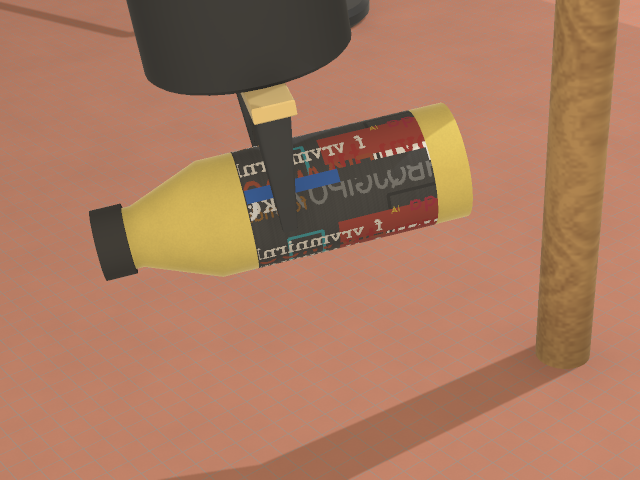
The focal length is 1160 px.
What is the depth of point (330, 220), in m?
0.468
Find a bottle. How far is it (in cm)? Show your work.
Position in the image: (332, 199)
Edge pixels: (95, 246), (466, 156)
Apparent size = sqrt((466 - 95)^2 + (246 - 156)^2) = 382 px
True size ≈ 15.4 cm
Distance = focal length * true size / apparent size = 1160 * 15.4 / 382 = 46.8 cm
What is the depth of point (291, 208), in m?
0.453
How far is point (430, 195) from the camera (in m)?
0.472
